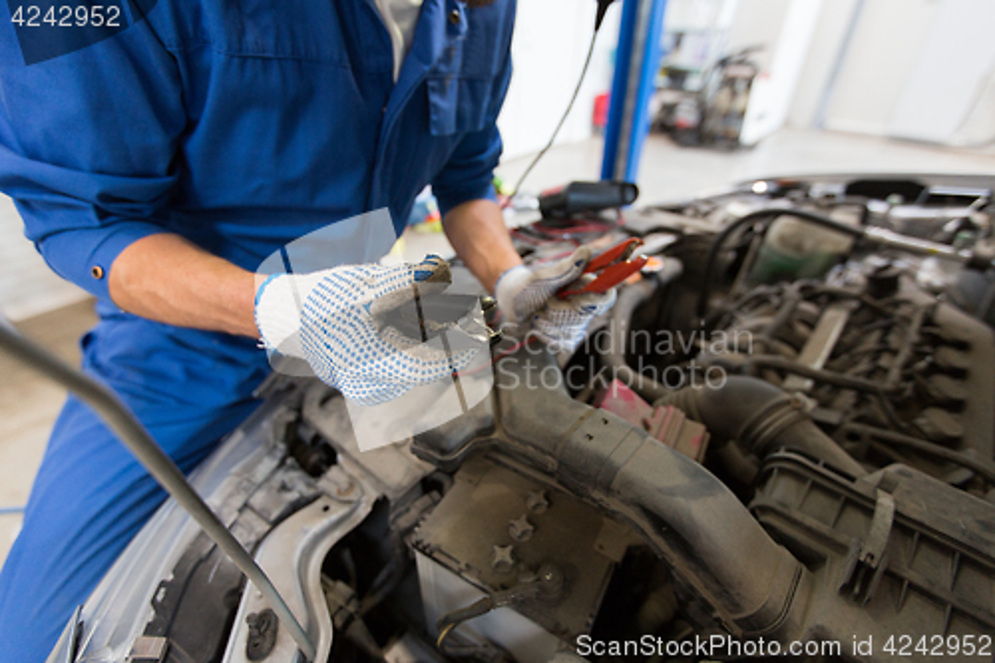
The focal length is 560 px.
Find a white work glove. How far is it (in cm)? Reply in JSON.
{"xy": [355, 327], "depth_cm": 43.8}
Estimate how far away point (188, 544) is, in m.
0.522
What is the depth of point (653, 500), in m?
0.456
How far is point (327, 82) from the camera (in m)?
0.556
